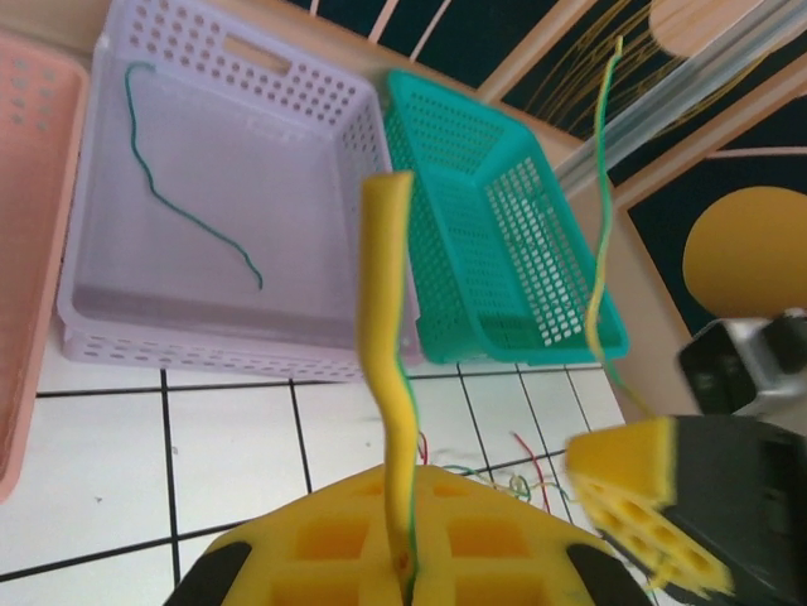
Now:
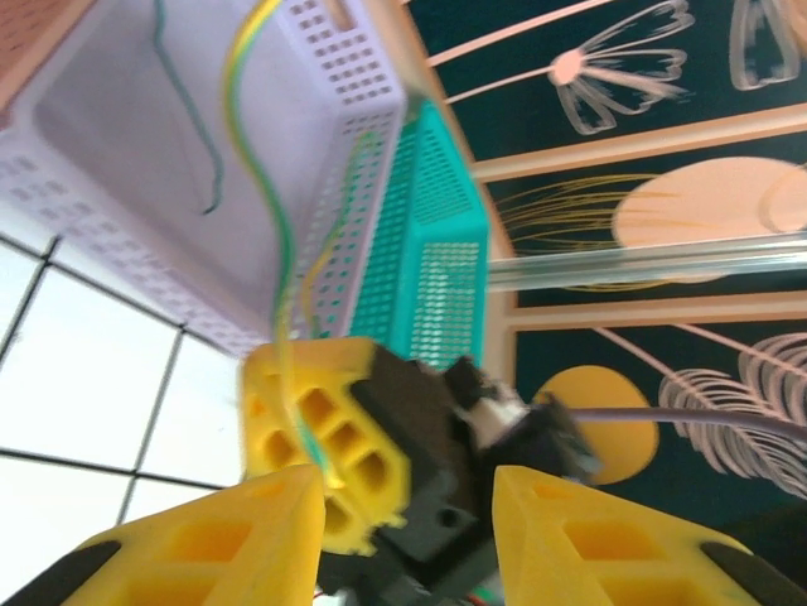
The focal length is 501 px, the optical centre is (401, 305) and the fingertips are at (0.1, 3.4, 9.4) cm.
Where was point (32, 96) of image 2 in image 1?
[66, 290]
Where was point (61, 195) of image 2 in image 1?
[131, 343]
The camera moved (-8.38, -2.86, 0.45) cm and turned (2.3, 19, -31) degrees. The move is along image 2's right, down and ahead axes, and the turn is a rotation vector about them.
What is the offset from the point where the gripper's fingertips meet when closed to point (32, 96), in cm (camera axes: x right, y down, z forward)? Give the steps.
In image 1: (66, 290)
Lens distortion: small
Without the rotation = (66, 290) rotated by (-2.3, -19, 31) degrees = (-163, 26)
Shift in x = -163 - 32 = -195 px
Pixels from centre = -163 - 401 = -564 px
Depth = (focal length * move right - pixels from centre * move ahead) / shift = (501 * (-8.38) - (-564) * 0.45) / (-195) = (-4198.38 - (-253.8)) / (-195) = -3944.58 / (-195) = 20.2 cm
Right of the camera ~ -15.1 cm
Down from the camera ~ -8.6 cm
Offset = (right, down, depth) - fingertips = (-15.1, -8.6, 20.2) - (0.1, 3.4, 9.4) = (-15.2, -12.0, 10.8) cm
Between the fingers? no
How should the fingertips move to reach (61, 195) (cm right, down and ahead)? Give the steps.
In image 1: (131, 343)
Lens distortion: small
Without the rotation = (131, 343) rotated by (-2.3, -19, 31) degrees = (-111, 137)
Shift in x = -111 - 61 = -172 px
Pixels from centre = -111 - 401 = -512 px
Depth = (focal length * move right - pixels from centre * move ahead) / shift = (501 * (-8.38) - (-512) * 0.45) / (-172) = (-4198.38 - (-230.4)) / (-172) = -3967.98 / (-172) = 23.1 cm
Right of the camera ~ -15.9 cm
Down from the camera ~ -5.2 cm
Offset = (right, down, depth) - fingertips = (-15.9, -5.2, 23.1) - (0.1, 3.4, 9.4) = (-16.0, -8.6, 13.7) cm
Between the fingers? no
